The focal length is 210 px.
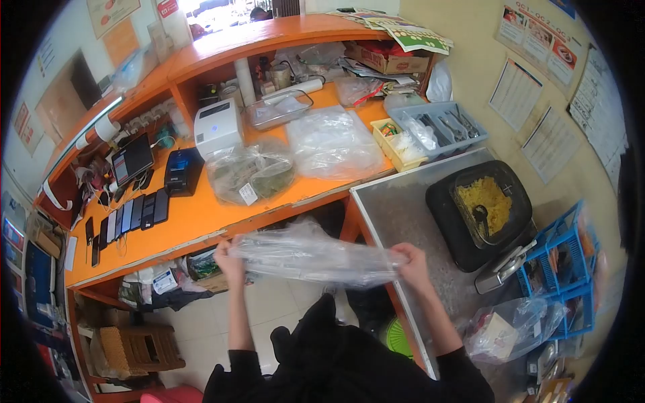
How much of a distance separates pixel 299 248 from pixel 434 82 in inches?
45.37

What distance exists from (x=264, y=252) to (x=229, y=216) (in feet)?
0.912

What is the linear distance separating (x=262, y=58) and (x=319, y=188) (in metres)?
0.748

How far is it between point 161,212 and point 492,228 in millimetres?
1220

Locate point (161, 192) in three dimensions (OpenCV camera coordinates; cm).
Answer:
(-62.8, -3.1, 65.7)

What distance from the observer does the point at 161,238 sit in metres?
0.577

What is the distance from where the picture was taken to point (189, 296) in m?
1.046

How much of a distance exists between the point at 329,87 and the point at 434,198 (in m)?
0.780

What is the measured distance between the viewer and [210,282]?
973mm

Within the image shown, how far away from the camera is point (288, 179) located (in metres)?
0.668

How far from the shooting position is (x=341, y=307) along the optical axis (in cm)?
112.5

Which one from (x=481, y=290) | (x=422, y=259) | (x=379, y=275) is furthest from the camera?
(x=481, y=290)

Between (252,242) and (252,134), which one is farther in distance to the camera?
(252,134)

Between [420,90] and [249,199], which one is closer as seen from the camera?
[249,199]

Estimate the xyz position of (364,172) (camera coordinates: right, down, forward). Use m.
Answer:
(0.156, -0.091, 0.685)

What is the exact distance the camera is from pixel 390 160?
723 millimetres

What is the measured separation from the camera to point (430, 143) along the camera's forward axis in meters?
0.714

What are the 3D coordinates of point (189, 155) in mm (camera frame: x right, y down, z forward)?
(-473, -164, 649)

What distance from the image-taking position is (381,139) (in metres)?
0.736

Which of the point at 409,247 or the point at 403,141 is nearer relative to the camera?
the point at 409,247

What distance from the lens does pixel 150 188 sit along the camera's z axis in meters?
0.671

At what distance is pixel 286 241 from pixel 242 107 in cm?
75.5

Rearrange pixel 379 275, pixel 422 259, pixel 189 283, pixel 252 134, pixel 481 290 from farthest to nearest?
1. pixel 189 283
2. pixel 252 134
3. pixel 481 290
4. pixel 379 275
5. pixel 422 259
